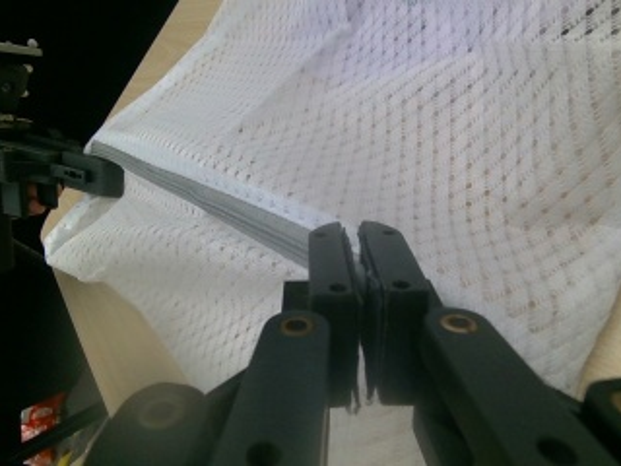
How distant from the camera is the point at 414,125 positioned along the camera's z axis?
175mm

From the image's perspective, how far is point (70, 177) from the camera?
0.832ft

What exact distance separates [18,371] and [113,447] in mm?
1474

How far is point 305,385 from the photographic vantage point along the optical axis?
55 mm

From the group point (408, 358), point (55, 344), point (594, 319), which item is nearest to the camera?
point (408, 358)

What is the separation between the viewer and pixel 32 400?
4.180 feet

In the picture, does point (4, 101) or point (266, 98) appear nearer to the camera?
point (266, 98)

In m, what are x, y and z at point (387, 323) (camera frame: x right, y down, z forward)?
(0.013, 0.016, 0.074)

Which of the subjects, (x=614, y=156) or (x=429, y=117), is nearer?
(x=614, y=156)

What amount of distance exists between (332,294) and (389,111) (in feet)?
0.428

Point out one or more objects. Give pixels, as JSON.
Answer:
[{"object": "zipper", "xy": [224, 208]}]

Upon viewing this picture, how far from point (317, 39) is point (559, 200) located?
0.506ft

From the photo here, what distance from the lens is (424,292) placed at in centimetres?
7.2

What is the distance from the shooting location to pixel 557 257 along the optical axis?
5.00 inches

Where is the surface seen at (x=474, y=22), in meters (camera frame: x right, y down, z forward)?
(0.063, -0.081, 0.160)

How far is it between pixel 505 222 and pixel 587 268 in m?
0.029

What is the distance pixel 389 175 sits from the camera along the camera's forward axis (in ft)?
0.574

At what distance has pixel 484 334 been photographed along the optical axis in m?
0.063
